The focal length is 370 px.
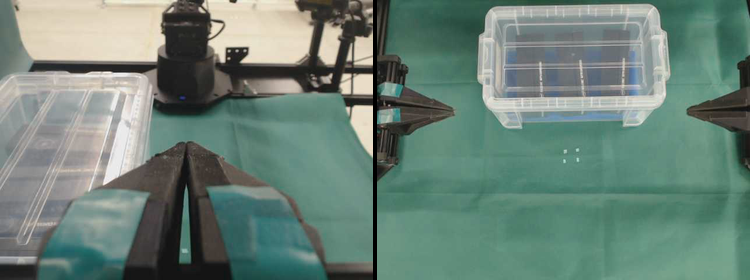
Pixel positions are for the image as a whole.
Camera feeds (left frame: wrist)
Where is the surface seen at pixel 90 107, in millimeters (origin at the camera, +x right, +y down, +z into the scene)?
(-129, -43, 531)

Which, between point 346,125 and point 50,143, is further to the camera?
point 346,125

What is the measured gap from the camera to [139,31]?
301.6cm

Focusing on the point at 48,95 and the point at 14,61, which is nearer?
the point at 48,95

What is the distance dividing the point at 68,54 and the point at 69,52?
37 mm

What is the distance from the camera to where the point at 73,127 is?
0.493m

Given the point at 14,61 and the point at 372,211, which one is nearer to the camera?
the point at 372,211

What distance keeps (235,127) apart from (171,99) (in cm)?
13.1

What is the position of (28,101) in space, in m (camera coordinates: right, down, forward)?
(-0.211, -0.049, 0.515)

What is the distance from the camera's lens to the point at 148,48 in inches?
107.38

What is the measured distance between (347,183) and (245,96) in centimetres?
26.8

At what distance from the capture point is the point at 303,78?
0.806 metres

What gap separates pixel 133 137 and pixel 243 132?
29.8cm

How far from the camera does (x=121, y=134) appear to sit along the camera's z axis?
48.2 cm

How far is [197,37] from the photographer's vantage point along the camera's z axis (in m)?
0.649

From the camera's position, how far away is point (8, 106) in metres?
0.481

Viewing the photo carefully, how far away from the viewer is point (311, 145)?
62.4 centimetres
